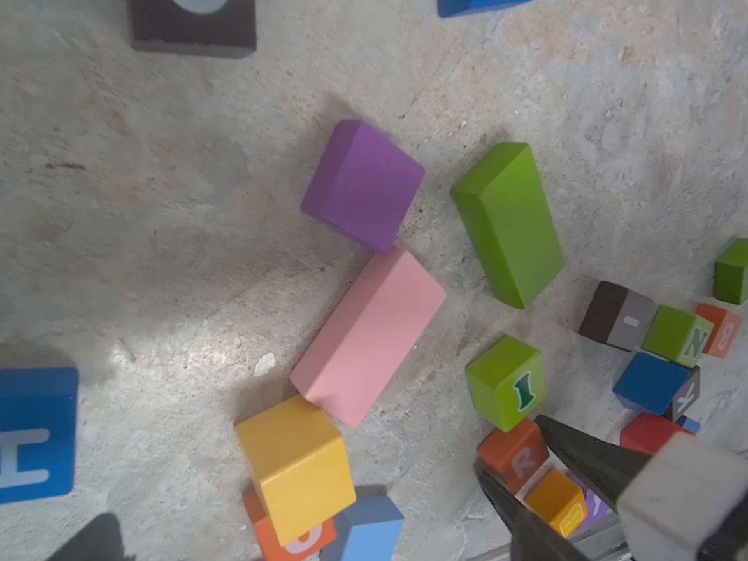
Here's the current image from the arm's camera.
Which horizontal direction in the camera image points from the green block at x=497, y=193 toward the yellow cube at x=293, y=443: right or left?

left

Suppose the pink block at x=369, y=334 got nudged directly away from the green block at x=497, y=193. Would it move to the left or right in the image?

left

